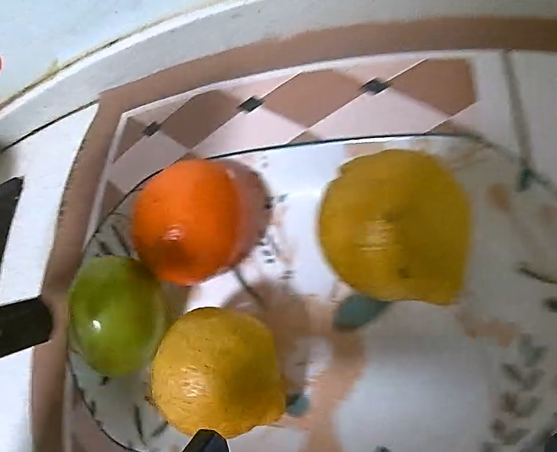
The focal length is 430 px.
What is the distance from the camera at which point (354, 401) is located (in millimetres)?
175

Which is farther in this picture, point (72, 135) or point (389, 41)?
point (72, 135)

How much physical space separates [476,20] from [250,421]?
27.7 centimetres

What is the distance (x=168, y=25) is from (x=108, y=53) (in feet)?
0.200

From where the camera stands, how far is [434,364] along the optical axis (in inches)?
6.62

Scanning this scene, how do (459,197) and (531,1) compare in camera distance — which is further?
(531,1)

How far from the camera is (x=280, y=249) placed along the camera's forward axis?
22.0 cm

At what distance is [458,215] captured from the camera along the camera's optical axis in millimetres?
149

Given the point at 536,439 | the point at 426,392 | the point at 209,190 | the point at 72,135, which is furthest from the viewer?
the point at 72,135

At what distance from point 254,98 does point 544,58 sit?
0.189 m

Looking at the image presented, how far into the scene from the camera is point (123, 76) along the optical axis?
0.342m

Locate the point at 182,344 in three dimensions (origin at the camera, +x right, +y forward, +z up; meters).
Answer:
(-0.038, 0.157, -0.043)

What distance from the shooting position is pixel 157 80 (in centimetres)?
33.6

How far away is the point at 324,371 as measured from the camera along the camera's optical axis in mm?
186

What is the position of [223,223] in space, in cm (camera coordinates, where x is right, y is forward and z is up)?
(-2.6, 19.8, 0.2)

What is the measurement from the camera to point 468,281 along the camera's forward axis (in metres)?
0.177

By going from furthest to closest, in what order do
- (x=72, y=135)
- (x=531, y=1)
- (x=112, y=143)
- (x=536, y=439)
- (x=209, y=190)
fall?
1. (x=72, y=135)
2. (x=112, y=143)
3. (x=531, y=1)
4. (x=209, y=190)
5. (x=536, y=439)

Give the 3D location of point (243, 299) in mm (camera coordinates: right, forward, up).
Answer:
(-18, 217, -37)

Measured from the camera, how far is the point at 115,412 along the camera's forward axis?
0.205 m

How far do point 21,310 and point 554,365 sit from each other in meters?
0.214

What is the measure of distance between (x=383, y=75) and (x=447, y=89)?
41mm

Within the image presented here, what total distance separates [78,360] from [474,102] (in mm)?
270

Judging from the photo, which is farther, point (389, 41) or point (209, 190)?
point (389, 41)
